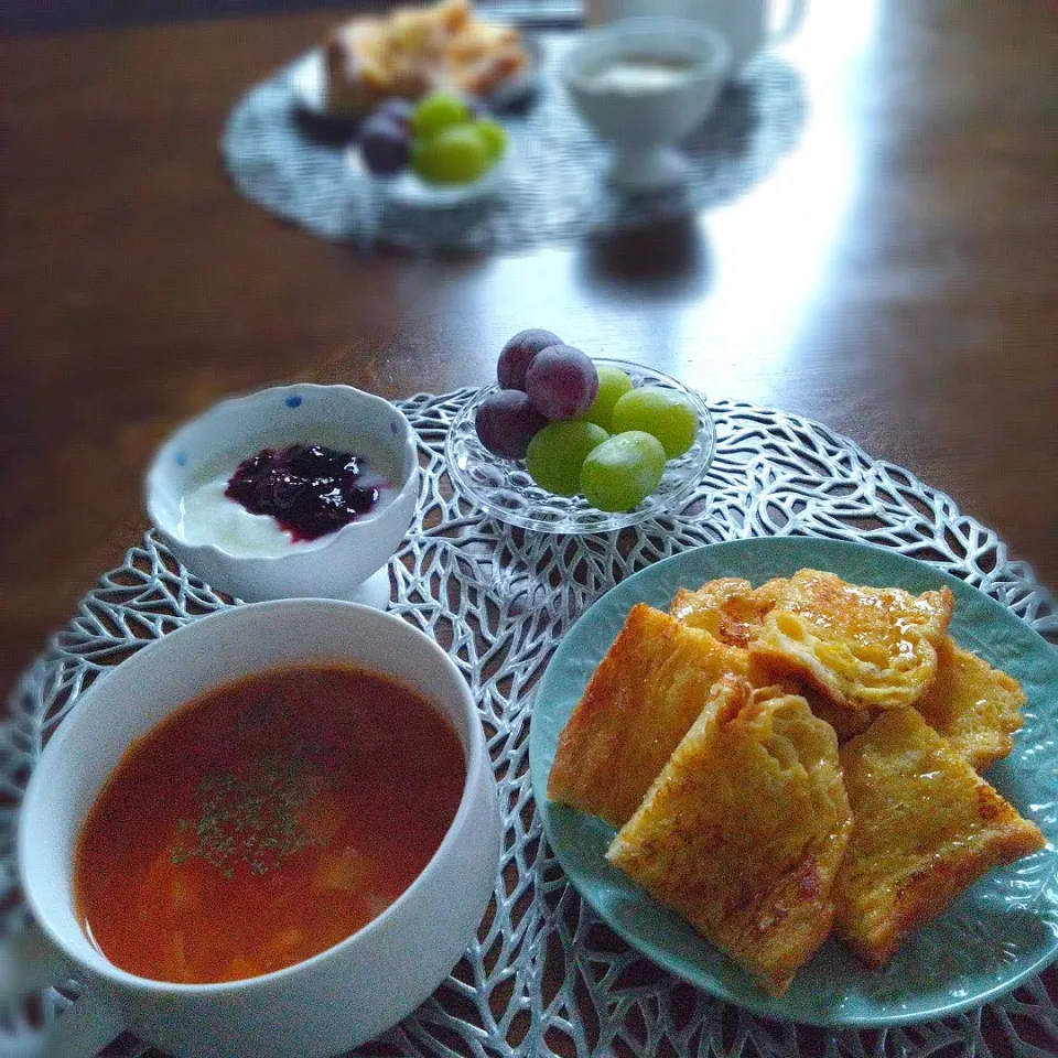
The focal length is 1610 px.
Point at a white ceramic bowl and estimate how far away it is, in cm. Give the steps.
Pixel: (281, 430)
Edges: (147, 503), (418, 474)
Apparent size = √((418 - 147)² + (503 - 474)²) = 273 px
Actual size ≈ 9.3 cm
Distance = focal length · actual size / apparent size = 1610 · 9.3 / 273 = 54.8 cm
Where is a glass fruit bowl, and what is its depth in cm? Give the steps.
Pixel: (570, 511)
Edges: (453, 483), (711, 456)
Apparent size = √((711 - 453)² + (483 - 456)²) = 259 px
Actual size ≈ 9.6 cm
Distance = focal length · actual size / apparent size = 1610 · 9.6 / 259 = 59.7 cm
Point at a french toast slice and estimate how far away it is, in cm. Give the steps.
Pixel: (745, 829)
Edges: (745, 681), (760, 985)
Apparent size = √((760 - 745)² + (985 - 681)²) = 304 px
Actual size ≈ 8.8 cm
Distance = focal length · actual size / apparent size = 1610 · 8.8 / 304 = 46.6 cm
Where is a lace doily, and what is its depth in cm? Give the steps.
Pixel: (533, 171)
Edges: (234, 180), (789, 149)
Apparent size = √((789 - 234)² + (180 - 149)²) = 556 px
Actual size ≈ 32.9 cm
Distance = focal length · actual size / apparent size = 1610 · 32.9 / 556 = 95.3 cm
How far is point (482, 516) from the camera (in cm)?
60.0
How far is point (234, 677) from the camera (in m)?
0.481
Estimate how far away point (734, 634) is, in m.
0.504
